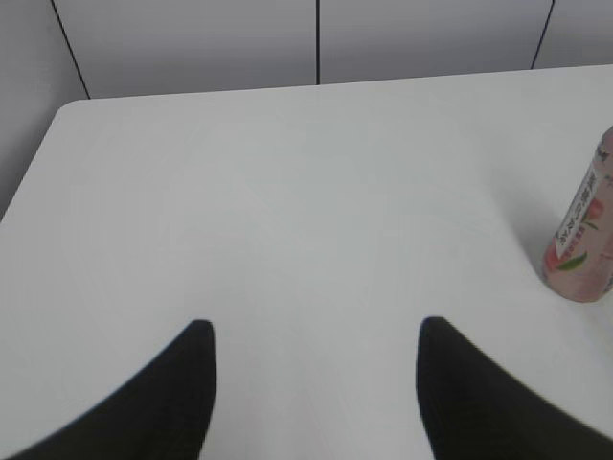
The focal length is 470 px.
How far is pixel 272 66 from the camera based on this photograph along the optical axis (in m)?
0.833

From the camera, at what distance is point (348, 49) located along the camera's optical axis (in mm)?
830

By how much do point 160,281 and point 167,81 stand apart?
1.606ft

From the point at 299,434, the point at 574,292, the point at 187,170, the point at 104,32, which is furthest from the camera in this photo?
the point at 104,32

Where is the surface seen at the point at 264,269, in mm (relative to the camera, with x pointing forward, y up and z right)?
(477, -56, -42)

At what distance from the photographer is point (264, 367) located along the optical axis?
1.296ft

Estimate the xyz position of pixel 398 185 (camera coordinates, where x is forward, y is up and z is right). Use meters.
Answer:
(0.574, 0.035, 0.113)

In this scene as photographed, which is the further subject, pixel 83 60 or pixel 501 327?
pixel 83 60

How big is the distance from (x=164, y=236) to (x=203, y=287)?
9.0cm

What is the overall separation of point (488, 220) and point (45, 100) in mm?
657

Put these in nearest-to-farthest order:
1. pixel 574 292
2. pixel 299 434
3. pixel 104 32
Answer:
1. pixel 299 434
2. pixel 574 292
3. pixel 104 32

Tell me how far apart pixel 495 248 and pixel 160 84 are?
63.4cm

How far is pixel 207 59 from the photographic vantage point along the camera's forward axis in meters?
0.819

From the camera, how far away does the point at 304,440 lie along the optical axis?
0.351 m

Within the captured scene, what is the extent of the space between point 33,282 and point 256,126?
34.5cm

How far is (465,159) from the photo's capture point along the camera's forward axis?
1.998ft

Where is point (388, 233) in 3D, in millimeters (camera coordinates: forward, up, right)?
(514, -21, 90)

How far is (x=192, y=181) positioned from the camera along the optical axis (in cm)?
58.8

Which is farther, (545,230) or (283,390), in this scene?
(545,230)

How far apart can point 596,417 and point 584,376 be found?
35 mm

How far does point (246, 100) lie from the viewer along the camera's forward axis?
2.403 feet

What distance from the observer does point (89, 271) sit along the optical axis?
1.574 ft
